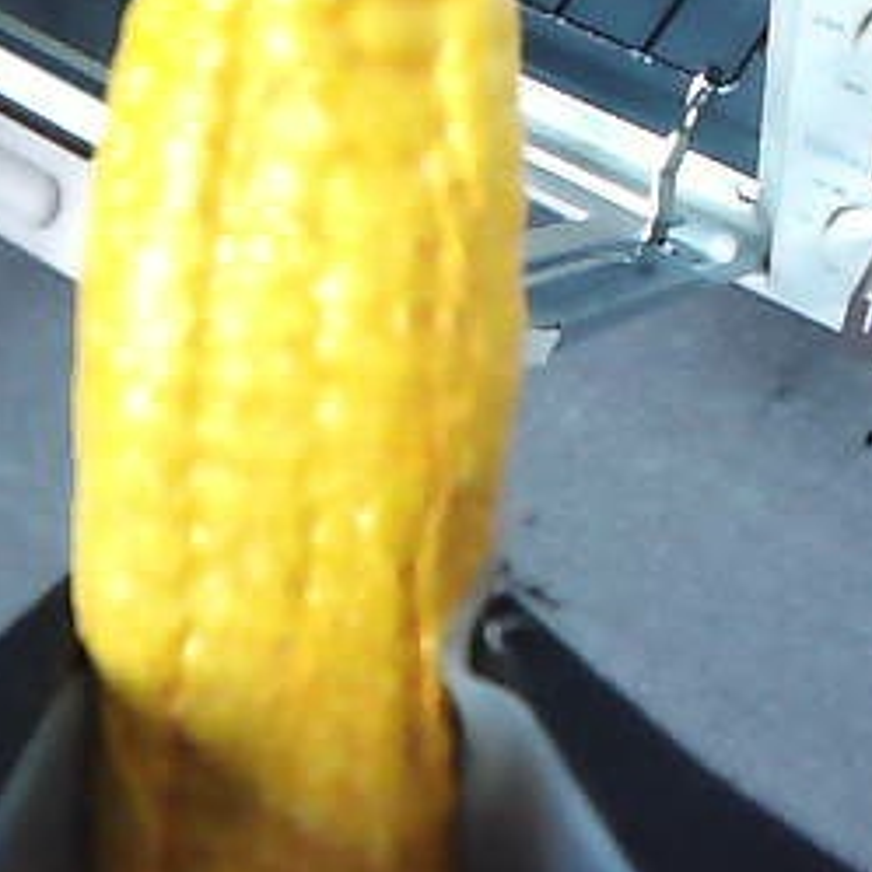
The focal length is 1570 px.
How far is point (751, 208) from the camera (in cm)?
36.8
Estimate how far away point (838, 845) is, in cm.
36.9
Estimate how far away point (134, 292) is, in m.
0.111
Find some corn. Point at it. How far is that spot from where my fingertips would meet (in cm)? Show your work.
Where the fingertips would meet: pixel (279, 618), depth ≈ 13.4 cm
Corn: pixel (302, 302), depth ≈ 10.8 cm
Forward = object depth - fingertip depth = 10.8 - 13.4 = -2.6 cm
Right of the fingertips ≈ 0.2 cm
Down from the fingertips ≈ -2.7 cm
Total distance = √(forward² + right² + down²) = √((-2.6)² + 0.2² + (-2.7)²) = 3.8 cm
